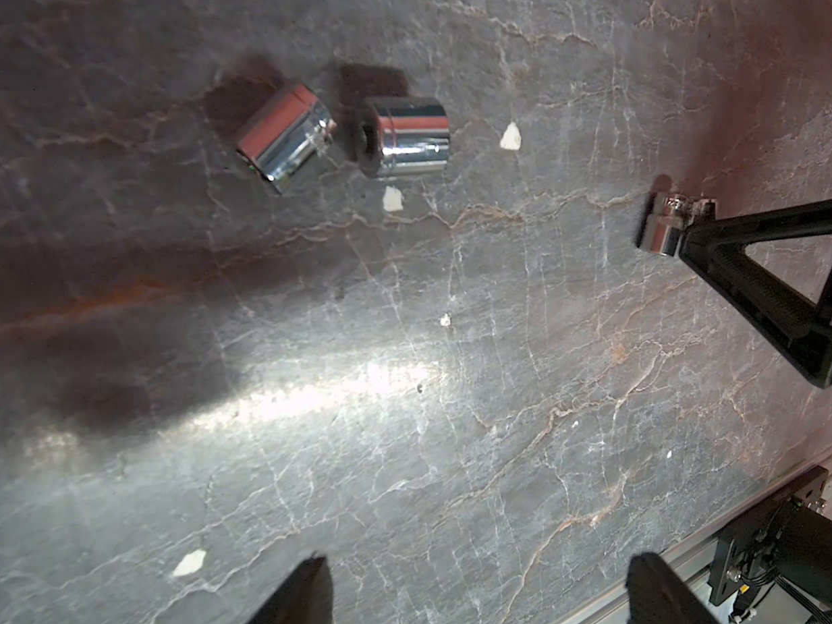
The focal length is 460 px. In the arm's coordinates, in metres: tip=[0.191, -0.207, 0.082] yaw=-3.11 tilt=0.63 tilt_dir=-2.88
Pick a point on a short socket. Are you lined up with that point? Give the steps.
Short socket: pixel (289, 130)
Going straight down, the gripper lands at: (352, 421)
Offset right in the image: about -0.012 m
Offset up in the image: about 0.083 m
Image right, in the arm's axes = (cos(yaw), sin(yaw)) = (cos(-3.11), sin(-3.11)) = (-1.000, -0.032)
Image up, in the arm's axes = (-sin(yaw), cos(yaw)) = (0.032, -1.000)
Move = offset right * image right + offset up * image up = -0.012 * (-1.000, -0.032) + 0.083 * (0.032, -1.000) = (0.015, -0.083) m
Target = tip + move = (0.191, -0.207) + (0.015, -0.083) = (0.206, -0.290) m
Length of the move = sqrt(0.015^2 + (-0.083)^2) = 0.084 m
Lined up (within 0.02 m)? 0.084 >= 0.02, so no
